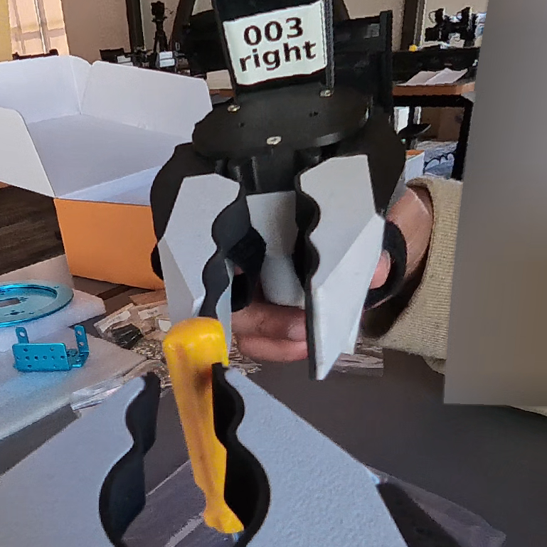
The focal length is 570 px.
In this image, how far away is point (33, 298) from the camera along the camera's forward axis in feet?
1.771

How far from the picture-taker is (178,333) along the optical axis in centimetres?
14.6

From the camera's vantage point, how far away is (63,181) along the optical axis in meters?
0.689

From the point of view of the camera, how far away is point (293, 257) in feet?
0.844

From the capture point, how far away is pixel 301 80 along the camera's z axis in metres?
0.284
